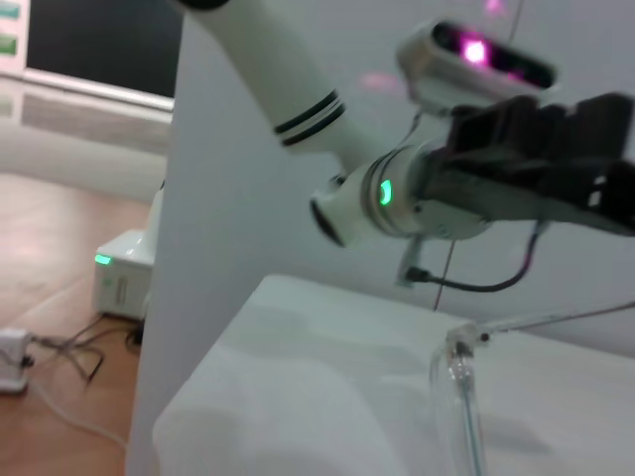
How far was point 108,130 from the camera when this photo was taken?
4.74 meters

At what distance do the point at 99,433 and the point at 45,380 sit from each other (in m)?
0.29

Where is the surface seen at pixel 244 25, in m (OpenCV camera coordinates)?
(-0.054, -0.145, 0.407)

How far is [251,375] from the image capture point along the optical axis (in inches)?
19.65

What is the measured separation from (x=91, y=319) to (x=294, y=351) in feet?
5.81

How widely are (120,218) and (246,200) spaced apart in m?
2.72

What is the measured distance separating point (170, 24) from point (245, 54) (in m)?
4.85

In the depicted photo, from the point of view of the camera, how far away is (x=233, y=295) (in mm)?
804

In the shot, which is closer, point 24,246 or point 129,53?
point 24,246

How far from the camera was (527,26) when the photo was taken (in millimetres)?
667

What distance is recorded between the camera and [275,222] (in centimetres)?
76.6

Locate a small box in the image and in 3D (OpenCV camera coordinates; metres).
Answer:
(120, 283), at (-0.713, 0.151, 2.116)

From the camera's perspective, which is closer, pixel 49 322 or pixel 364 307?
pixel 364 307

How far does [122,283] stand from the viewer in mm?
2116

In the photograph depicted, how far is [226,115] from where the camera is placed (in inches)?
29.05

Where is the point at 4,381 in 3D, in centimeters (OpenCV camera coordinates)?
(-86.2, 38.1, 163.6)

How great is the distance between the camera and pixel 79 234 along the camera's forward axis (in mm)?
2922

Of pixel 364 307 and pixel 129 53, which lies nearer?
pixel 364 307
